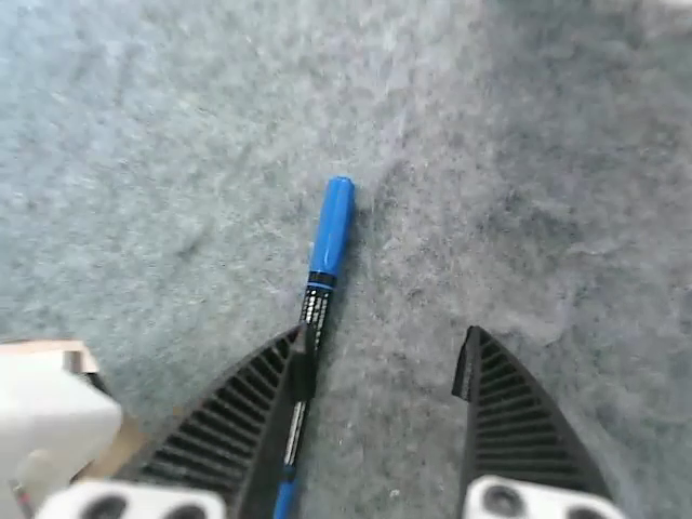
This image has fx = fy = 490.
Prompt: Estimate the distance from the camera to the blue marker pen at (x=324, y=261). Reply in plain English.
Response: The depth is 0.185m.

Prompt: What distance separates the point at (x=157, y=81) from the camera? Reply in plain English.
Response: It's 0.225m away.

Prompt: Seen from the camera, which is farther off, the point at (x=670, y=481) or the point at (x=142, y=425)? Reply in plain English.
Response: The point at (x=142, y=425) is the more distant one.

